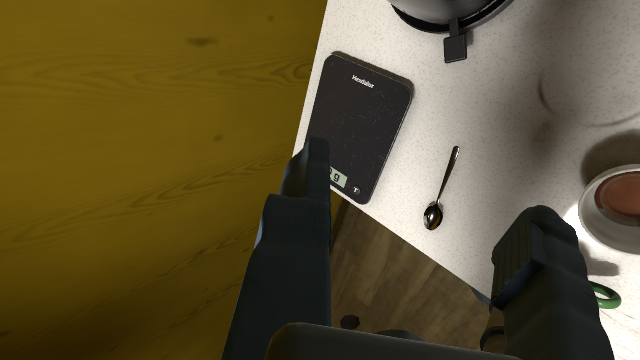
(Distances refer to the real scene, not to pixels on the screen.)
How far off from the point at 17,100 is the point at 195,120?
0.998 ft

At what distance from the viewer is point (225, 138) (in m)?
0.811

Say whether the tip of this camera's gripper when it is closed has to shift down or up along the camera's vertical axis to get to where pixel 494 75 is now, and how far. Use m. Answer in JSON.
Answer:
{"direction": "up", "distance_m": 0.124}

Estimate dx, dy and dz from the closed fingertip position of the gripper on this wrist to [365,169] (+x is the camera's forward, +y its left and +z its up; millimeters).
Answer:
(362, -76, 12)

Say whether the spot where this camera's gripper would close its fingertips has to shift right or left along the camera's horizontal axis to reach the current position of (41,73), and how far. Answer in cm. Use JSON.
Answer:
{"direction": "left", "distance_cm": 43.3}

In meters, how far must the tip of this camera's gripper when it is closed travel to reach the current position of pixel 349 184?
0.397

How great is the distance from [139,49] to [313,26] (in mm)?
468

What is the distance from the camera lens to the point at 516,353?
0.092 meters

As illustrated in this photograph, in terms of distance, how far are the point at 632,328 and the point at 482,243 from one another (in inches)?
6.97

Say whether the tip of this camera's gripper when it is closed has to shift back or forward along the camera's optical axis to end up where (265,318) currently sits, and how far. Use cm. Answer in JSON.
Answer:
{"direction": "back", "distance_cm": 9.2}

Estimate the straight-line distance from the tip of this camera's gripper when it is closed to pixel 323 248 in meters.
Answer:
0.075

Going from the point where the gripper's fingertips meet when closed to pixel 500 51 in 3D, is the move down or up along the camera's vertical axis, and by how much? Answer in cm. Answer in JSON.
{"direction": "up", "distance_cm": 14.9}

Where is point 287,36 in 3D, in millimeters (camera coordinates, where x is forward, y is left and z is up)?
(790, 86, 378)

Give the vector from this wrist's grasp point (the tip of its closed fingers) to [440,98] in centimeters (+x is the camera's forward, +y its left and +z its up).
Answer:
(27.1, -16.8, 10.8)

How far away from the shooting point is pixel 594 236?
1.001 feet

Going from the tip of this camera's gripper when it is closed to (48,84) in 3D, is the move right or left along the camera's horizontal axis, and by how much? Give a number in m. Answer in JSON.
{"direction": "left", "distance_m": 0.434}

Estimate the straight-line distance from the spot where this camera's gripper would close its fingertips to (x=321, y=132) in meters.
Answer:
0.410

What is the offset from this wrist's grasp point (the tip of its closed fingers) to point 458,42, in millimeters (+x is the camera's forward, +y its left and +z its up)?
(202, -161, 156)

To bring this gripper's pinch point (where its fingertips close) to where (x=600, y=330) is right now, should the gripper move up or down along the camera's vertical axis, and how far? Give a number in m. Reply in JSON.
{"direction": "down", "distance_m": 0.047}

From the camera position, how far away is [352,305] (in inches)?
78.55
